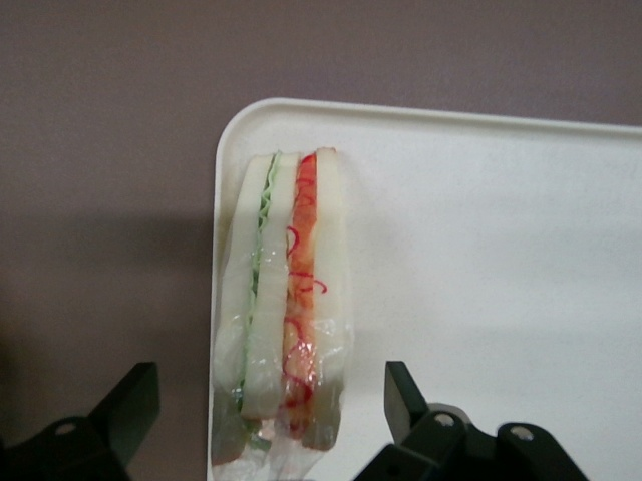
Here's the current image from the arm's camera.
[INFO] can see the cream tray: Yes.
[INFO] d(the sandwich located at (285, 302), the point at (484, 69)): 0.170m.
